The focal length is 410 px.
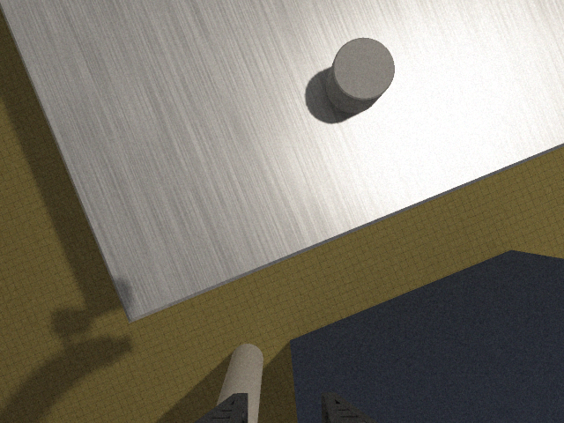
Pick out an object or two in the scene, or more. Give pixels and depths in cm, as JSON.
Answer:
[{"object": "cylinder", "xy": [359, 75], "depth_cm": 18.8}]

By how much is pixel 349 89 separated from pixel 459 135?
7.1 centimetres

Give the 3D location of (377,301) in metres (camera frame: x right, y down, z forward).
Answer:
(0.271, 0.256, 1.150)

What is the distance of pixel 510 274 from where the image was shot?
975 millimetres

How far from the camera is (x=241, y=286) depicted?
1145 millimetres

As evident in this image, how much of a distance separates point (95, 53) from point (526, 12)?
0.751 ft

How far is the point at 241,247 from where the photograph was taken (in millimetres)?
214

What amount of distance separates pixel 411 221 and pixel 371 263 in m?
0.164

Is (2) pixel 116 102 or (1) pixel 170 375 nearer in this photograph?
(2) pixel 116 102

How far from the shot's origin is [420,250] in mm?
1151

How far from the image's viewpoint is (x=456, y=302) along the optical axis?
0.939 meters

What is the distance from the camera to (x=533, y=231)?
1154 millimetres

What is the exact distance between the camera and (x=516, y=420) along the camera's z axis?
503mm

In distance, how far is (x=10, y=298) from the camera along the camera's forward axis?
1.138m

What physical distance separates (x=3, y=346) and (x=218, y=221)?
1245mm

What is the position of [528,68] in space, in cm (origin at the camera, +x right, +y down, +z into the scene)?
(13.1, -7.6, 21.6)

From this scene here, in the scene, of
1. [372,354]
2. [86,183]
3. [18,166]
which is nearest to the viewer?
[86,183]

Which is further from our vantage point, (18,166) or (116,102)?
(18,166)
